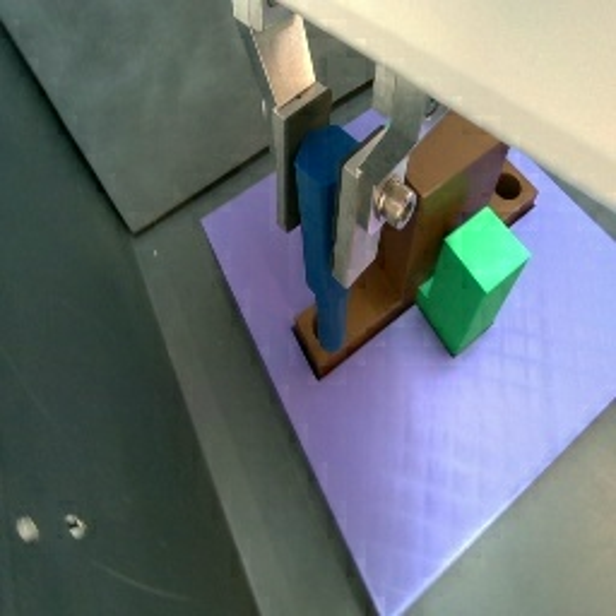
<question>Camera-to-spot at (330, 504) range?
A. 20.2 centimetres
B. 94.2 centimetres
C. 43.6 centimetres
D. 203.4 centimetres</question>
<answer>A</answer>
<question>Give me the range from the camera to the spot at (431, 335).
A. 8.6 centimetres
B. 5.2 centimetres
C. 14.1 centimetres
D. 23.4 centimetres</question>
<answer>D</answer>
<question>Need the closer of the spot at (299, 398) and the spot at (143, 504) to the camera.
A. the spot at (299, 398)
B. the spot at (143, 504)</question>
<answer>B</answer>
